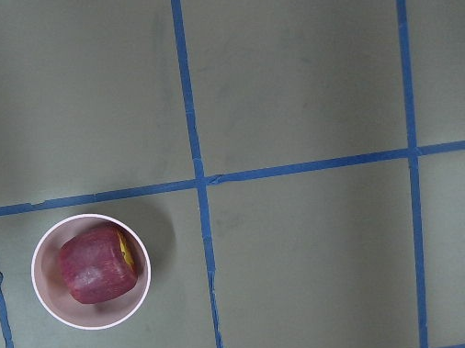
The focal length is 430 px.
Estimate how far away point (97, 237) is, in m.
0.416
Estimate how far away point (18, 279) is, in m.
0.481
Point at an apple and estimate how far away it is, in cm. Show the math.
Position in the image: (96, 263)
Edge pixels: (63, 279), (131, 252)
Size in the image = √((131 − 63)² + (279 − 252)²) = 73 px
True size ≈ 7.0 cm
Distance = focal length × true size ÷ size in the image = 430 × 7.0 ÷ 73 = 41.2 cm
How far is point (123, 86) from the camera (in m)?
0.453
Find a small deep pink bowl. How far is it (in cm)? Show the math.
Position in the image: (107, 314)
Edge pixels: (31, 271), (150, 271)
Size in the image = 150 − 31 = 119 px
True size ≈ 11.8 cm
Distance = focal length × true size ÷ size in the image = 430 × 11.8 ÷ 119 = 42.6 cm
